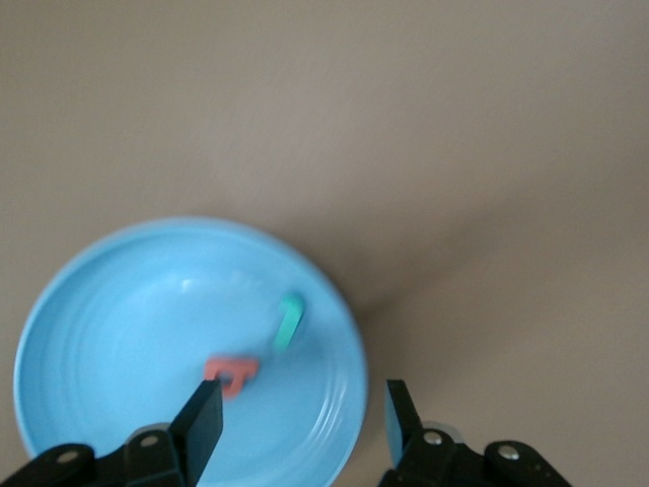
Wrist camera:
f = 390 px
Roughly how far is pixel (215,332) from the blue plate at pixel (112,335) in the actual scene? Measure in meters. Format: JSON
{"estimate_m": 0.062}
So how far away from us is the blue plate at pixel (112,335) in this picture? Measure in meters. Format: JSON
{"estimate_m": 0.235}
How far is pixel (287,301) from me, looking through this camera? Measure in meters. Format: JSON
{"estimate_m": 0.235}
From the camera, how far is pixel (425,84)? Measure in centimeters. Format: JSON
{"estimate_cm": 23.8}
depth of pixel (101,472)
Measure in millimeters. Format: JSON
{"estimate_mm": 104}
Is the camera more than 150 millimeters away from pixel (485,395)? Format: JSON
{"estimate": true}
